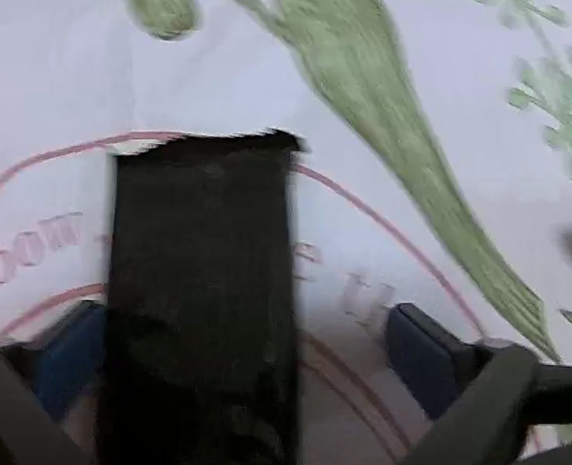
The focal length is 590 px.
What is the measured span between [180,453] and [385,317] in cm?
6.5

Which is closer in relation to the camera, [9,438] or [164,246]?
[9,438]

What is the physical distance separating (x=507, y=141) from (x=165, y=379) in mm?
124

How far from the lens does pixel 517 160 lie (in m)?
0.17

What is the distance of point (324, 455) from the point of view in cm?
14.5

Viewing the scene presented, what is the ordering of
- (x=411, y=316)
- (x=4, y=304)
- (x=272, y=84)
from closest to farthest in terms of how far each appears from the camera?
(x=411, y=316), (x=4, y=304), (x=272, y=84)

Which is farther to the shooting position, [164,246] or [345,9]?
[345,9]

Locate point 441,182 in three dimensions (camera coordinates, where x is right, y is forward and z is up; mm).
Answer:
(47, 171, 14)

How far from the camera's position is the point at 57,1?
192mm

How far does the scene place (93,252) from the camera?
0.542 feet

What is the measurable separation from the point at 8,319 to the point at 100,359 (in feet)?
0.14

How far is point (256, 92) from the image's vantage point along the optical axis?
7.07 inches

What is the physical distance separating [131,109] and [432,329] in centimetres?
11.4

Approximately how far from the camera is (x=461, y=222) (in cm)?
16.7

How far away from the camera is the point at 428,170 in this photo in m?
0.17

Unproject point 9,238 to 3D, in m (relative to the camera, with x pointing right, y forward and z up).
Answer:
(-0.084, 0.165, -0.003)

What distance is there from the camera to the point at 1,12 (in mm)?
190

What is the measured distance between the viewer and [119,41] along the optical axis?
0.609 feet

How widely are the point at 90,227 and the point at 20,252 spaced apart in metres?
0.02

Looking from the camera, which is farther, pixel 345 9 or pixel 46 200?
pixel 345 9

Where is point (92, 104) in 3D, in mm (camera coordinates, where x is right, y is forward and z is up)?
(-62, 178, 41)

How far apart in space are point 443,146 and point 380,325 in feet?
0.19

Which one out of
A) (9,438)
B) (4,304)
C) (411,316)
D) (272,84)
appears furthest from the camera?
(272,84)
